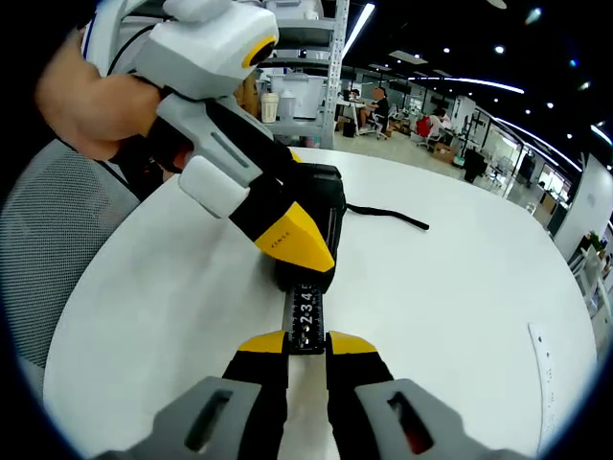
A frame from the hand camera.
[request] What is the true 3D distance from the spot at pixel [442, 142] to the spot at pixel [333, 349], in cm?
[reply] 541.8 centimetres
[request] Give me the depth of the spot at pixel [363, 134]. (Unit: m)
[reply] Maybe 3.982 metres.
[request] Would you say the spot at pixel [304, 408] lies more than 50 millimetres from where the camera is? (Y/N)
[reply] Y.
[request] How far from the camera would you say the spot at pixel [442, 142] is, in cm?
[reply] It's 375.3 centimetres away.
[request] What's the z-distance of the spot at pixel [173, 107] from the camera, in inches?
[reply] 3.0 inches.
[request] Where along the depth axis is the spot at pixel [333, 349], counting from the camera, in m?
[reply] Around 0.083 metres.
